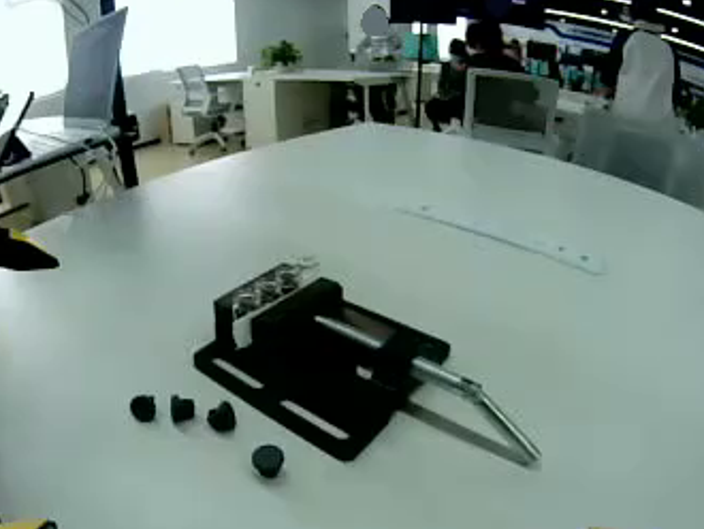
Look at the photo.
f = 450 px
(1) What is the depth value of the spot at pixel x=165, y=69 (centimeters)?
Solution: 409.0 centimeters
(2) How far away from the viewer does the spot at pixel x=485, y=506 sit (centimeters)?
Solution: 21.4 centimeters
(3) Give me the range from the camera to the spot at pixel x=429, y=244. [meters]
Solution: 0.507 meters
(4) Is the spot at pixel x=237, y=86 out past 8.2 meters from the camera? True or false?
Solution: false
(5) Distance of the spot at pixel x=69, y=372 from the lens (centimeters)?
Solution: 30.0 centimeters
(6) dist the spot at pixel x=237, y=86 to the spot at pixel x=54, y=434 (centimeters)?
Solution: 426.7 centimeters
